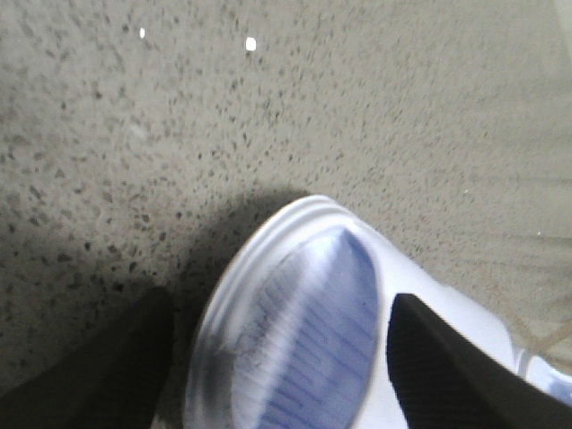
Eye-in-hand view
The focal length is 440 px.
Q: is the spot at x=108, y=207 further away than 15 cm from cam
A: No.
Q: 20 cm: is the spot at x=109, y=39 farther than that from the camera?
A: No.
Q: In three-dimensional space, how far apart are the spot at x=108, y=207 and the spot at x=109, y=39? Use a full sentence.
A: Going straight from the spot at x=108, y=207 to the spot at x=109, y=39 covers 4.5 cm.
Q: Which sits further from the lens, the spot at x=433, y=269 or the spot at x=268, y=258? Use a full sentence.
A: As for the spot at x=268, y=258 and the spot at x=433, y=269, the farther away is the spot at x=433, y=269.
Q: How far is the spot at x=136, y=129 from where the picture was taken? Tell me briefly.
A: The spot at x=136, y=129 sits 12.4 cm from the camera.
